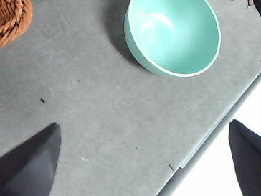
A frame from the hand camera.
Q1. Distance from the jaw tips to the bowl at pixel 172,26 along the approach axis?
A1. Around 31.1 centimeters to go.

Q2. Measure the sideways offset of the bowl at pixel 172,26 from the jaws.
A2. Something like 3.4 centimeters to the right.

